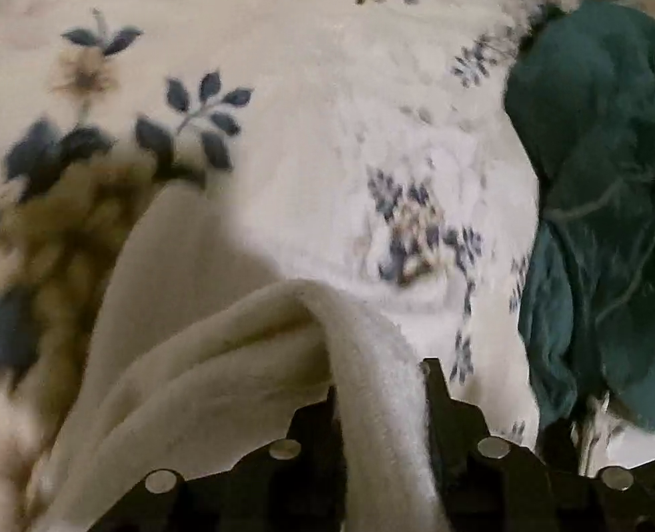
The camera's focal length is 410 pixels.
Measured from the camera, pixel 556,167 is 48.2 cm away.
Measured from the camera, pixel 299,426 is 9.2 cm away.
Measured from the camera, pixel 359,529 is 6.9 cm away.
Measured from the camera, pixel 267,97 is 22.5 cm away.
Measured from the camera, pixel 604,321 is 58.1 cm away.
